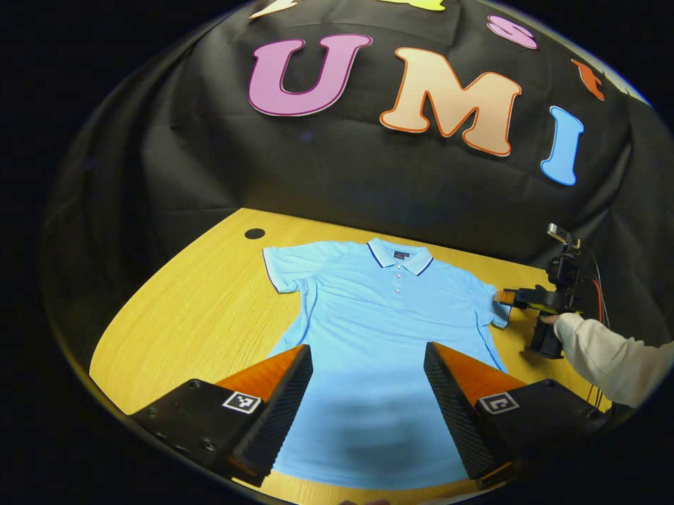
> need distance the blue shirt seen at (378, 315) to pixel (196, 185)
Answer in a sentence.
Measured in 3D, the distance from the blue shirt seen at (378, 315) to pixel (196, 185) is 0.660 meters.
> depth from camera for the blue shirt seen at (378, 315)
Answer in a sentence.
Measured from the camera, the blue shirt seen at (378, 315) is 0.347 meters away.
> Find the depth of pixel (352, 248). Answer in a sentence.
The camera is separated from pixel (352, 248) by 0.513 meters.
